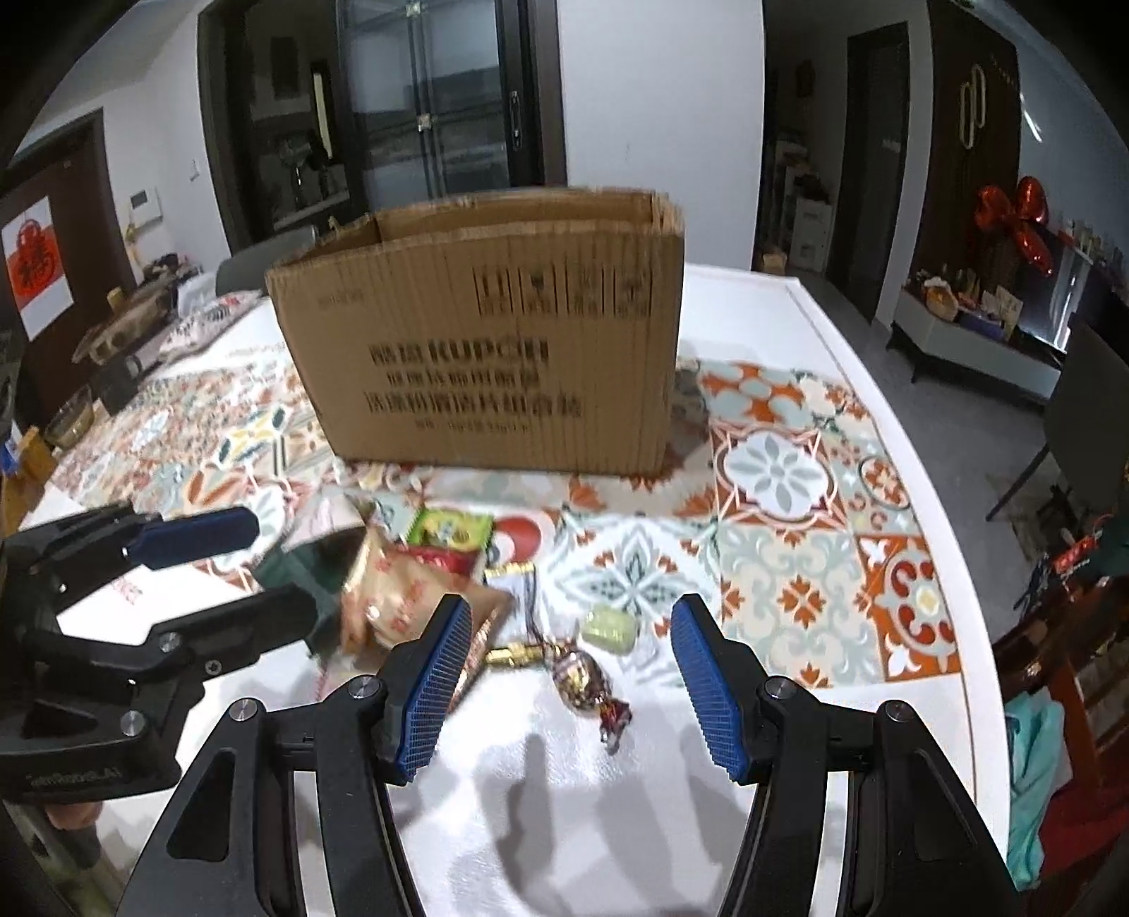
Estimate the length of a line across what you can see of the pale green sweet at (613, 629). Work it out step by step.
Physical size ≈ 2.6 cm
Endpoints: (584, 620), (636, 637)
Size in the image = sqrt((636 - 584)^2 + (637 - 620)^2) = 55 px
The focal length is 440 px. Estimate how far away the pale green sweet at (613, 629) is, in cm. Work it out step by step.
Depth = focal length * physical size / size in the image = 440 * 2.6 / 55 = 20.8 cm
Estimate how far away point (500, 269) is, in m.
0.179
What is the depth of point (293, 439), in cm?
32.7
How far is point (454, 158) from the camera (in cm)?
116.8
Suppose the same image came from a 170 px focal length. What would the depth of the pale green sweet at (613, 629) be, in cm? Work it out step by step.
Depth = focal length * physical size / size in the image = 170 * 2.6 / 55 = 8.0 cm
